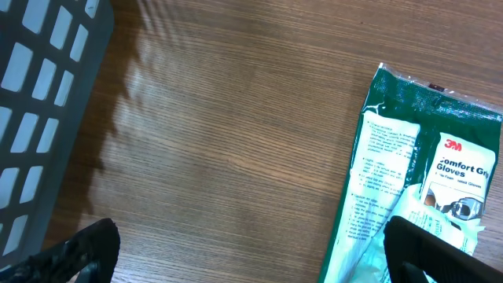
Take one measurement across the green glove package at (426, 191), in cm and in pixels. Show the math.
Real span ≈ 12.8 cm
Edges: (348, 172), (483, 206)
Apparent span = √((483 - 348)² + (206 - 172)²) = 139 px
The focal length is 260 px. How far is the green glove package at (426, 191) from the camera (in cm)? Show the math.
Depth = focal length · real span / apparent span = 260 · 12.8 / 139 = 23.9 cm
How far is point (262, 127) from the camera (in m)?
0.243
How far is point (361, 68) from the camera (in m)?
0.250
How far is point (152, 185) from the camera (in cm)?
23.6
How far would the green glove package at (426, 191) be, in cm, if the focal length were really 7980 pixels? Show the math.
Depth = focal length · real span / apparent span = 7980 · 12.8 / 139 = 734.8 cm
